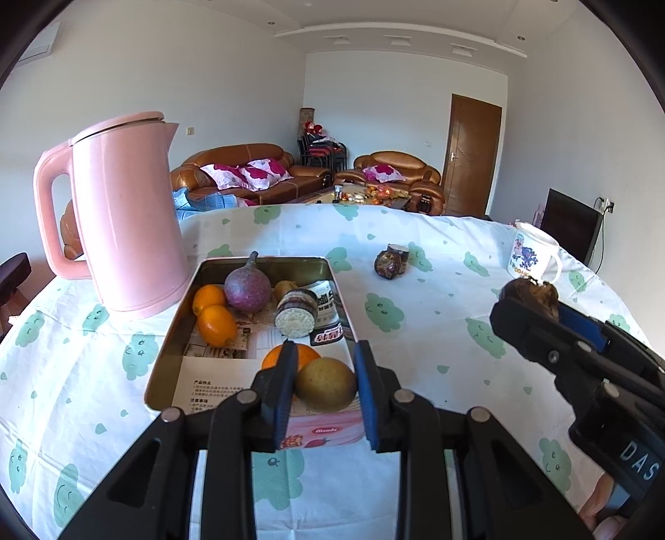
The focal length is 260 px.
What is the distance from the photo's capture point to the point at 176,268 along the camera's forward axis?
0.273 meters

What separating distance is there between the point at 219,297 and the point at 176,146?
2725mm

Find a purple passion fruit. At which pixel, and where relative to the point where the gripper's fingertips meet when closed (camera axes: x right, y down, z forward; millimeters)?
(248,289), offset (-72, -30, 107)

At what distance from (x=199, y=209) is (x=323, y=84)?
395.9 centimetres

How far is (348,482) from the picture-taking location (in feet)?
0.421

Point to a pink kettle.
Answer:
(125, 224)

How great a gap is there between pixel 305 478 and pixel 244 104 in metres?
3.701

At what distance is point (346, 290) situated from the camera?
0.317 metres

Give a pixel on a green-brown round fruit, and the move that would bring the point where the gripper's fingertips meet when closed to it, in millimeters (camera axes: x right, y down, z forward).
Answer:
(326, 384), offset (1, 5, -35)

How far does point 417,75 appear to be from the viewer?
2892 millimetres

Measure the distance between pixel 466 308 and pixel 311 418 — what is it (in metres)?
0.264

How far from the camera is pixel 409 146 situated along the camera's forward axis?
3.578 m

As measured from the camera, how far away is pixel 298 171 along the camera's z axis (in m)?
3.298

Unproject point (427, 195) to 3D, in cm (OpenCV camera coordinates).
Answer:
(133.9, -115.9, 297.6)

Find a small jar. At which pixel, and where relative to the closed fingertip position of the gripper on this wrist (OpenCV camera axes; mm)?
(401, 252), offset (111, -80, 222)

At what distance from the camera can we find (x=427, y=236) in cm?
42.0

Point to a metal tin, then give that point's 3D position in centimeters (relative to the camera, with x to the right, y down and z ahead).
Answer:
[171,345], at (-12.1, 4.8, 17.1)

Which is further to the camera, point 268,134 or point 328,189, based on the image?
point 268,134

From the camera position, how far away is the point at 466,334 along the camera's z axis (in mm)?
256

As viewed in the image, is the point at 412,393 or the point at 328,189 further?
the point at 328,189

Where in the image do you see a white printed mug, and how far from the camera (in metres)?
[532,258], 0.339 metres

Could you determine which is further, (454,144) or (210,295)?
(454,144)

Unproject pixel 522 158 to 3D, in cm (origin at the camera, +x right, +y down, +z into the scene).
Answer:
(254.7, -161.2, 221.0)
